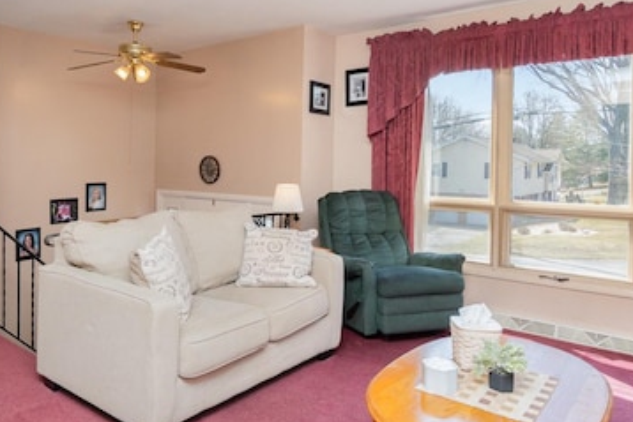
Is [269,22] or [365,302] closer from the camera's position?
[365,302]

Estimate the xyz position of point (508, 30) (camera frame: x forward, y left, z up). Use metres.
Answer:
(4.09, -1.43, 1.38)

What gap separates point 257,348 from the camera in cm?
273

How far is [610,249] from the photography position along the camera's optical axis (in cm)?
407

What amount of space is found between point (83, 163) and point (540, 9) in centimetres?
440

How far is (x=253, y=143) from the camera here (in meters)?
5.01

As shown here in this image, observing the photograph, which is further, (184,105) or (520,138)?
(184,105)

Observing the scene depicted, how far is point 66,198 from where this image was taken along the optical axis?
5106mm

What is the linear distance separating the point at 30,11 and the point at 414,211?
12.0 feet

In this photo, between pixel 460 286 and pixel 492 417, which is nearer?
pixel 492 417

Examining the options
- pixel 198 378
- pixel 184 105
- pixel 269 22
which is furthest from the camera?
pixel 184 105

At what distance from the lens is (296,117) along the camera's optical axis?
4687 millimetres

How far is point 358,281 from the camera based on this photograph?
3832 millimetres

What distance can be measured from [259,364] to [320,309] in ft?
1.94

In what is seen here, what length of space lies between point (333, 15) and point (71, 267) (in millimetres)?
2924

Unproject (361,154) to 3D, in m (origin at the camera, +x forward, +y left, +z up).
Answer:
(4.96, -0.39, 0.54)

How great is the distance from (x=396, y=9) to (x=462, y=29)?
0.54m

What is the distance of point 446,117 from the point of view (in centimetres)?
458

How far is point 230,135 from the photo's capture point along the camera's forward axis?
5.20 m

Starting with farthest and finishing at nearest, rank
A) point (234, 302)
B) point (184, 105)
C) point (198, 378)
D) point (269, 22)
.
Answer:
point (184, 105) > point (269, 22) > point (234, 302) > point (198, 378)

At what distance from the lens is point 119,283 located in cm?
243

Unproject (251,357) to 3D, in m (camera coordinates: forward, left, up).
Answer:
(2.80, 0.35, -0.75)

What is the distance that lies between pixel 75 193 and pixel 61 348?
296 cm
